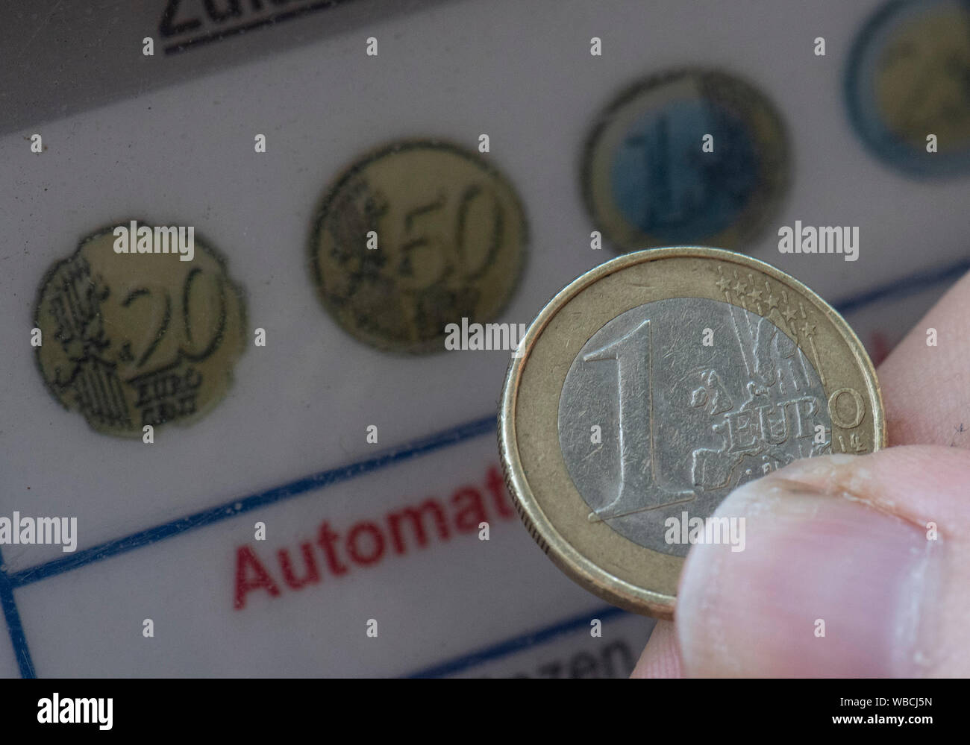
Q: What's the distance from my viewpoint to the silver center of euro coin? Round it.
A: Around 3 inches.
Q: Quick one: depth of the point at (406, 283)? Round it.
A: I'd estimate 4 inches.
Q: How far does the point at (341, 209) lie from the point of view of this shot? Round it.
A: 4 inches, roughly.
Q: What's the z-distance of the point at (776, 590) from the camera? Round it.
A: 3 inches from the camera.
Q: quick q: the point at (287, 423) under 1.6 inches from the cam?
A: No.
